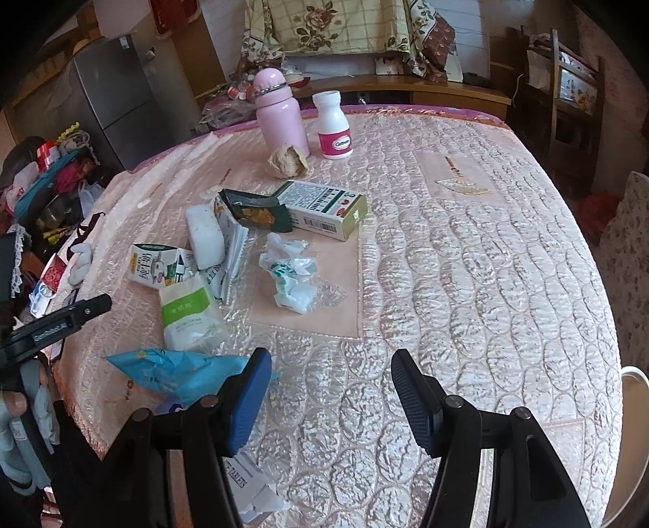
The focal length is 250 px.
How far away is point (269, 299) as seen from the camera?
0.719 ft

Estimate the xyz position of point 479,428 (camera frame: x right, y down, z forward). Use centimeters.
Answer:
(4.6, 4.4, 5.7)

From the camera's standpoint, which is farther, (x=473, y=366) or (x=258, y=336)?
(x=258, y=336)

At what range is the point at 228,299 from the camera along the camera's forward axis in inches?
8.81

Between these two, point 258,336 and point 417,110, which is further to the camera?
point 417,110

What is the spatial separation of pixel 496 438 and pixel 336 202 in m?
0.230

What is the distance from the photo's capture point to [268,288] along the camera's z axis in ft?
0.743

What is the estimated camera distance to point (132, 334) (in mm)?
230

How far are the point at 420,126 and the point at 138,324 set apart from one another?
577 millimetres

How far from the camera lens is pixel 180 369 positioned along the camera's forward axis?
128 millimetres

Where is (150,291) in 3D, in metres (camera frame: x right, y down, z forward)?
(-0.231, 0.007, 0.264)

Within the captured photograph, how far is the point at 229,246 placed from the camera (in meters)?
0.212

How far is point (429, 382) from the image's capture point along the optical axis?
0.282ft

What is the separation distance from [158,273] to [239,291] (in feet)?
0.312

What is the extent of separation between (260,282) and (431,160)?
295 millimetres

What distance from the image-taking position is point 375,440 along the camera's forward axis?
0.454ft

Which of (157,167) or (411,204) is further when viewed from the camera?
(157,167)
